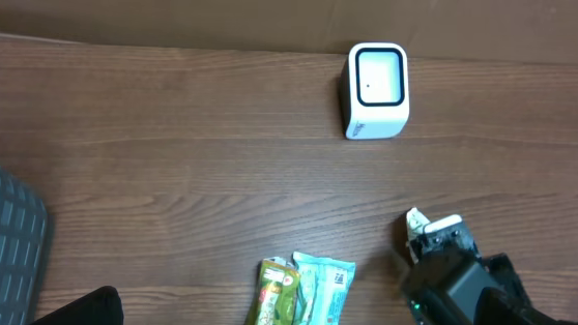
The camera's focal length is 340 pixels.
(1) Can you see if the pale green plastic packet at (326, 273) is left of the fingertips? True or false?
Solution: False.
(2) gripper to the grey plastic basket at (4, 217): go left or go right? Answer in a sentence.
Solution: To bring the tool in line with the grey plastic basket, nudge it left.
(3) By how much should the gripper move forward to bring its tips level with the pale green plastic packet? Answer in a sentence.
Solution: In the gripper's forward direction, the gap from the tips to the pale green plastic packet measures 28 cm.
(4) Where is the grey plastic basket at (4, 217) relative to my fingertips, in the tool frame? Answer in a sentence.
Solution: In gripper coordinates, the offset from the fingertips to the grey plastic basket at (4, 217) is 29 cm to the left, 10 cm down and 21 cm forward.
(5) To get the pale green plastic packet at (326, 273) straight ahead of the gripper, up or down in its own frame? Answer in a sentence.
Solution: In the gripper's own frame, pointing straight at the pale green plastic packet at (326, 273) requires the gripper to move down.
